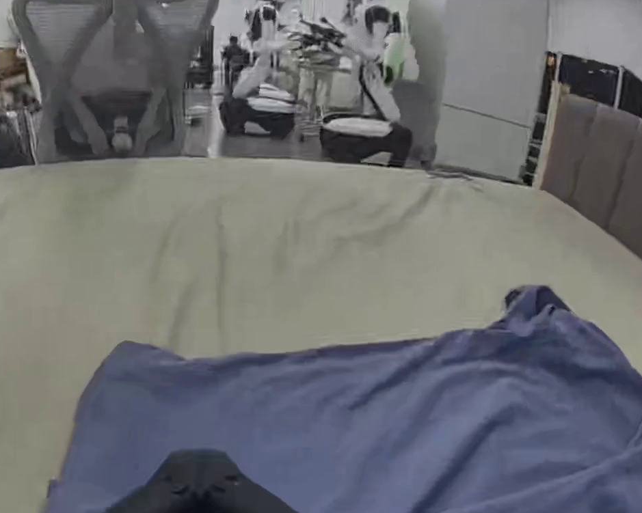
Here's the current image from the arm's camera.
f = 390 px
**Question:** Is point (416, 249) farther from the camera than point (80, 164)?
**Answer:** No

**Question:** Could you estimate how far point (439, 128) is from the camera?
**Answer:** 3.093m

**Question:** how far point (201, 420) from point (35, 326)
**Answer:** 0.209m

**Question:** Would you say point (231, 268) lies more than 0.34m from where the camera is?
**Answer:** Yes

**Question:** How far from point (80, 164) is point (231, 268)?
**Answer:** 0.613m

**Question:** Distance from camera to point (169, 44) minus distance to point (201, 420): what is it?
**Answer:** 0.592m

